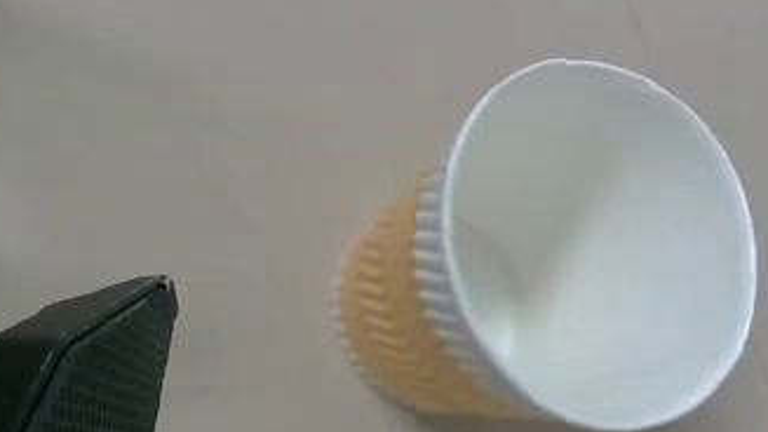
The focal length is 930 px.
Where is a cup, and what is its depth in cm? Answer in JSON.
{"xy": [564, 273], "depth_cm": 25.2}
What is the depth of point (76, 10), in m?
0.242
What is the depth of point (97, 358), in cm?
8.0
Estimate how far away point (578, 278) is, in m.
0.246
